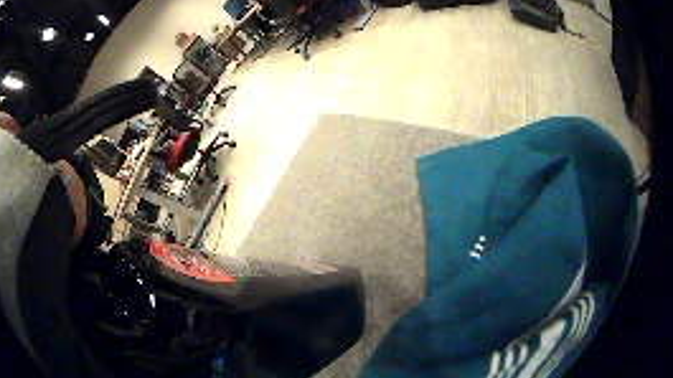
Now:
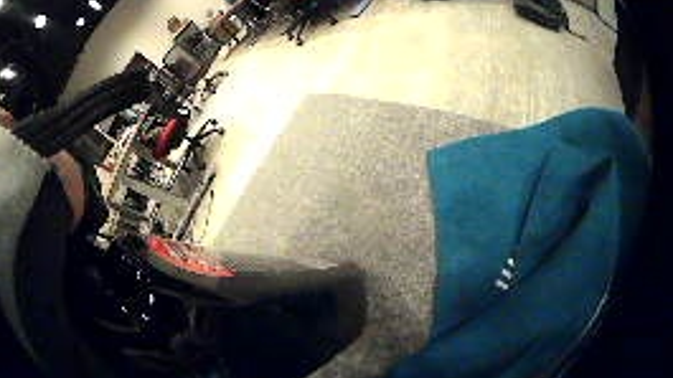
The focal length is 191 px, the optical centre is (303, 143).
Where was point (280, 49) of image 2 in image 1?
[287, 63]
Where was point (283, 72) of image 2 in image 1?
[291, 86]
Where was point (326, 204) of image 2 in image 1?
[336, 203]
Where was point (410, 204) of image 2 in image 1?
[399, 200]
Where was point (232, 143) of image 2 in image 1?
[244, 156]
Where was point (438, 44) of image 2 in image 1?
[438, 54]
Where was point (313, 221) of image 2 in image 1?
[326, 217]
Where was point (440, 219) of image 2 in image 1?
[421, 210]
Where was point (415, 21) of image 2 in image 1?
[415, 32]
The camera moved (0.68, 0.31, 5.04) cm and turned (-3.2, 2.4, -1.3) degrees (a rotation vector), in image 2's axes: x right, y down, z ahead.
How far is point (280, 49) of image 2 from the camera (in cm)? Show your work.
In image 1: (287, 63)
Lens distortion: too large to triangulate
Depth: about 190.9 cm
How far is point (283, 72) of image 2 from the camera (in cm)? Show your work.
In image 1: (291, 86)
Lens distortion: small
Corrected for the turn = (291, 86) rotated by (3.2, -2.4, 1.3) degrees = (284, 74)
Disparity in y = 74 - 72 = 2 px, too small to triangulate
Depth: about 161.2 cm
